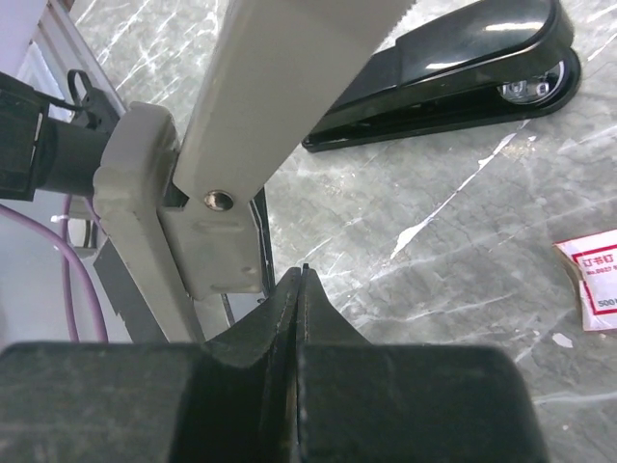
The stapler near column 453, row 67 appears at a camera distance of 15 cm.
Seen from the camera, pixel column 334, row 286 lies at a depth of 24 cm.
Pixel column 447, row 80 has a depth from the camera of 16 cm.
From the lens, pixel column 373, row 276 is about 22 cm away.
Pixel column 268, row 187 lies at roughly 27 cm from the camera.
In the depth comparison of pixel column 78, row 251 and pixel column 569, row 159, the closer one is pixel column 569, row 159.
